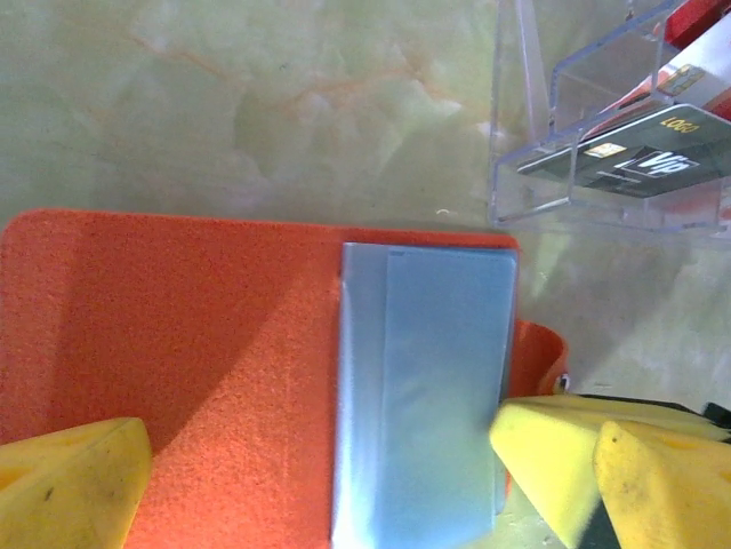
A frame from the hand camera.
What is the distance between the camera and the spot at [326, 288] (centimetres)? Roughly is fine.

12 centimetres

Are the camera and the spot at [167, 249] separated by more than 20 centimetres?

no

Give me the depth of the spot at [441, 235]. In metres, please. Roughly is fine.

0.14 metres

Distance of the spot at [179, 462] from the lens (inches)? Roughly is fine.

4 inches

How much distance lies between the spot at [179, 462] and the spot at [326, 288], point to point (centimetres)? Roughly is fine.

5 centimetres

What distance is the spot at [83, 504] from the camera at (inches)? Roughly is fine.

3 inches

